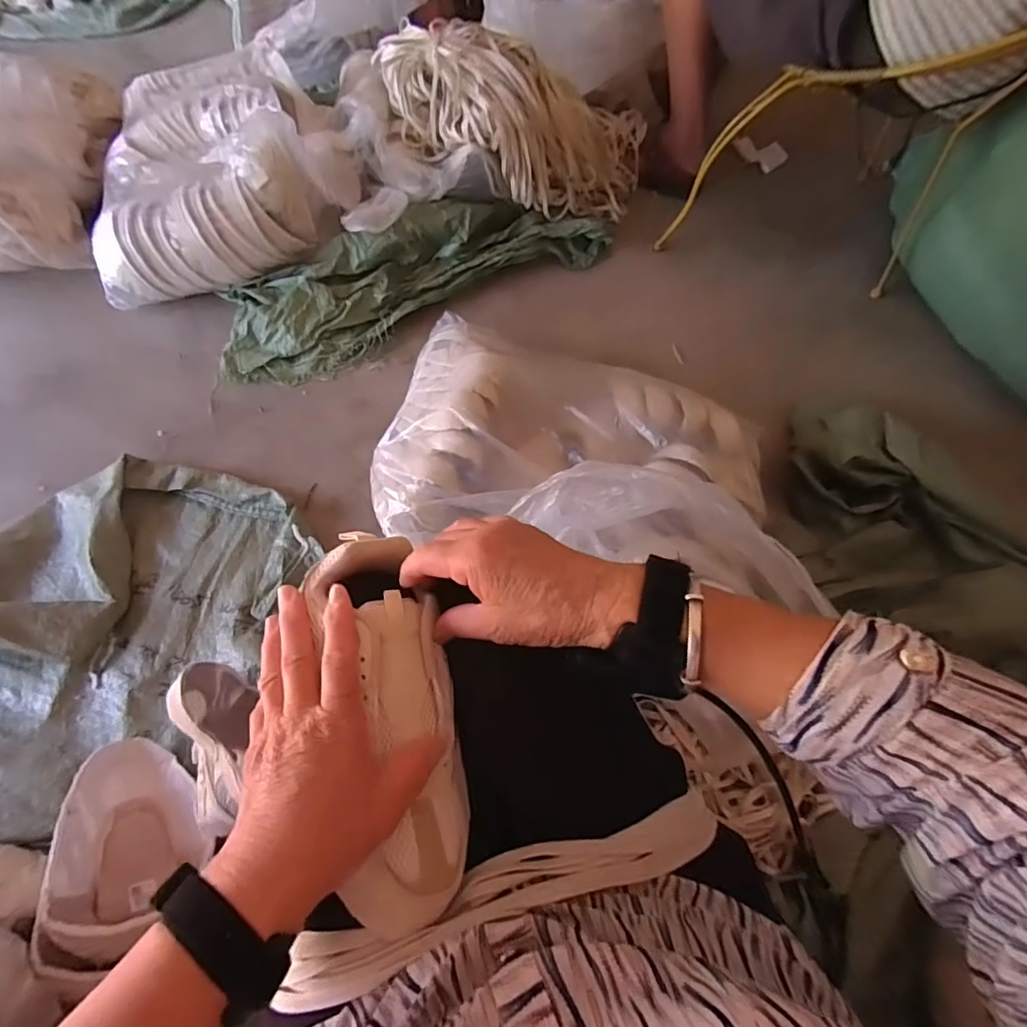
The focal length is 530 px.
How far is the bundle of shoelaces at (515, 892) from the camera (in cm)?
33.2
